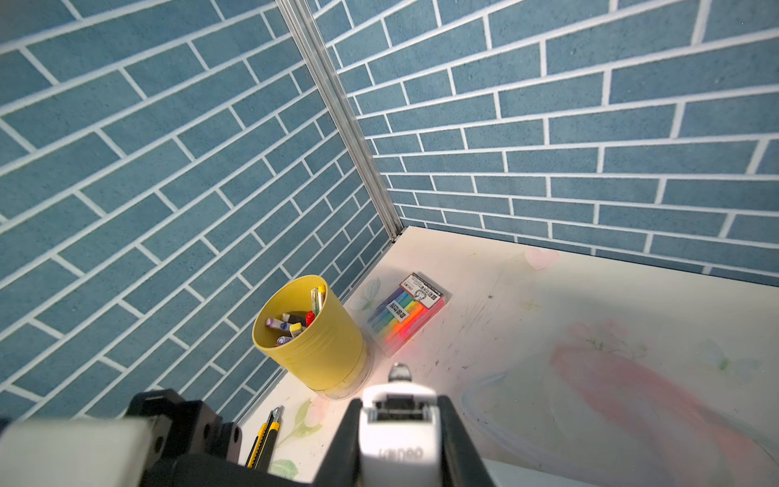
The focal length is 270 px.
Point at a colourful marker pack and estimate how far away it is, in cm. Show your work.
Location: (412, 305)
Opposite edges: (375, 340), (432, 284)
Size in pixels = sqrt((432 - 375)**2 + (340 - 284)**2) = 80 px
Real size ~ 14.2 cm
Depth = focal length * real size / size in pixels = 270 * 14.2 / 80 = 47.9 cm
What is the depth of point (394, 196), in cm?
68.8
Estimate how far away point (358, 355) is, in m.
0.421
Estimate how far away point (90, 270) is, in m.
0.352
